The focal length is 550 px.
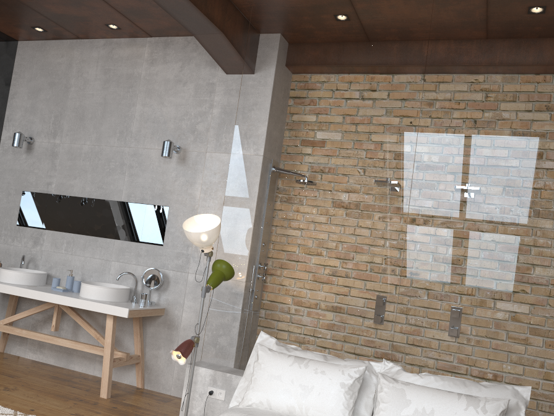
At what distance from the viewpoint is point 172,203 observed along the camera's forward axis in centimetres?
518

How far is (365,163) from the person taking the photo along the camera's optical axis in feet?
12.8

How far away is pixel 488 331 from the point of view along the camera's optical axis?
347 centimetres

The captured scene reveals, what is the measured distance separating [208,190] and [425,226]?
2134 mm

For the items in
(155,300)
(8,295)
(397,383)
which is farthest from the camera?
(8,295)

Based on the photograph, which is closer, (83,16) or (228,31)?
(228,31)

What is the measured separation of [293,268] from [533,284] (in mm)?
1585

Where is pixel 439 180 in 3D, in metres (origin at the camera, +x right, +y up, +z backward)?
(1.09, 0.18, -3.71)

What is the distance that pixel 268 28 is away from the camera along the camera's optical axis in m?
4.34

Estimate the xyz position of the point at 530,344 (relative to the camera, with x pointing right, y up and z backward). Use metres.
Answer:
(1.56, -0.84, -3.38)

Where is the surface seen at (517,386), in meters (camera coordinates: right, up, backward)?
(1.40, -1.04, -3.19)

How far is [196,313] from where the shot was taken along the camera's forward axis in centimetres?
492

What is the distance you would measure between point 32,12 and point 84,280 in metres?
2.64

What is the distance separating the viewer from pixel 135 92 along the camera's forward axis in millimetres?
5506

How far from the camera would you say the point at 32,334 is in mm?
5203

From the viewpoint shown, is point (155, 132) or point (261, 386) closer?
point (261, 386)

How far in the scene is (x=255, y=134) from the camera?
4252 millimetres

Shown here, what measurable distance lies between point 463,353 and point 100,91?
427 centimetres

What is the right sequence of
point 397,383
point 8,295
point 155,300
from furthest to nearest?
point 8,295 → point 155,300 → point 397,383

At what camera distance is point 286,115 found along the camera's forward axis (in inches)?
165

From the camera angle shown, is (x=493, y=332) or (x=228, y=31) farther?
(x=228, y=31)

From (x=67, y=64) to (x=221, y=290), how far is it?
3291mm

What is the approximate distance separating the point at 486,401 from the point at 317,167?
1911 millimetres
